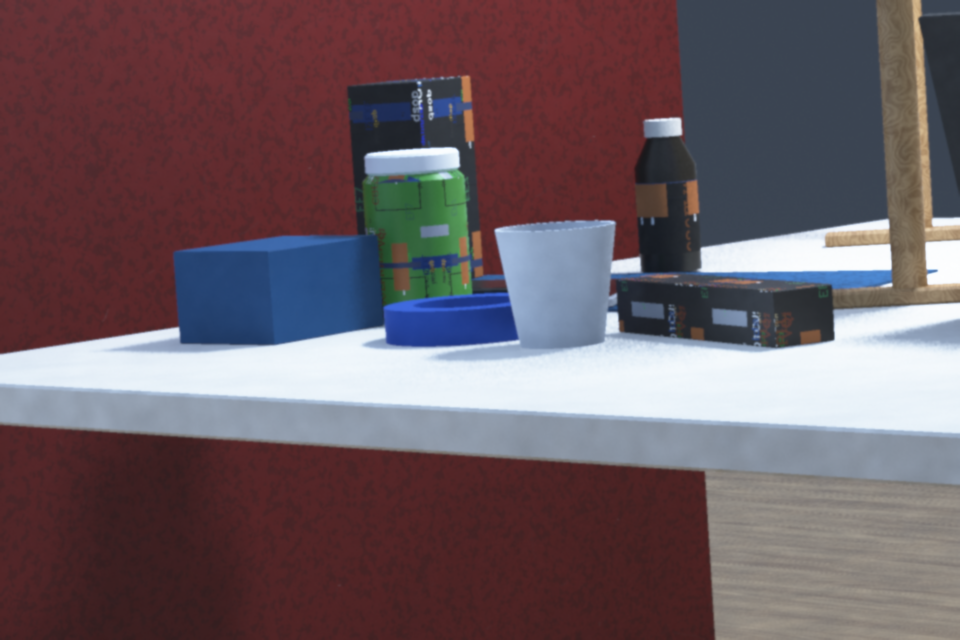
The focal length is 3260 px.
For the spot at (436,308) versus the bottle @ (667,201), the deeper object is the bottle @ (667,201).
The distance from the camera to the jar @ (418,223) is 234 cm.
The spot at (237,298) appears at a camera distance of 229 cm.
